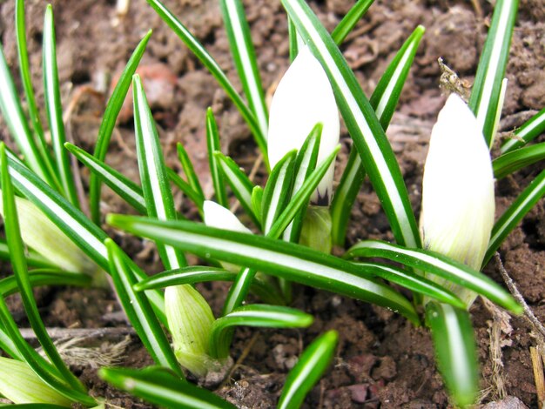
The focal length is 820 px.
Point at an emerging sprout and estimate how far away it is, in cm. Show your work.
Location: (457, 188)
Edge pixels: (454, 94), (467, 303)
Size in pixels = sqrt((467 - 454)^2 + (303 - 94)^2) = 209 px
Actual size: about 4.5 cm
Distance = focal length * actual size / size in pixels = 820 * 4.5 / 209 = 17.7 cm
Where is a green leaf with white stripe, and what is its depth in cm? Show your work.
Location: (275, 259)
Edge pixels: (111, 215), (413, 309)
Size in pixels = sqrt((413 - 111)^2 + (309 - 215)^2) = 316 px
Actual size: about 6.5 cm
Distance = focal length * actual size / size in pixels = 820 * 6.5 / 316 = 16.9 cm
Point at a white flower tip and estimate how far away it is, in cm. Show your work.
Location: (222, 217)
Edge pixels: (203, 207), (250, 232)
Size in pixels = sqrt((250 - 203)^2 + (232 - 207)^2) = 53 px
Actual size: about 1.3 cm
Distance = focal length * actual size / size in pixels = 820 * 1.3 / 53 = 20.1 cm
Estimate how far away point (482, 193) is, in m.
0.173
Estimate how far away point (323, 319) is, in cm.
22.6
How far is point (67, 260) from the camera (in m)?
0.233
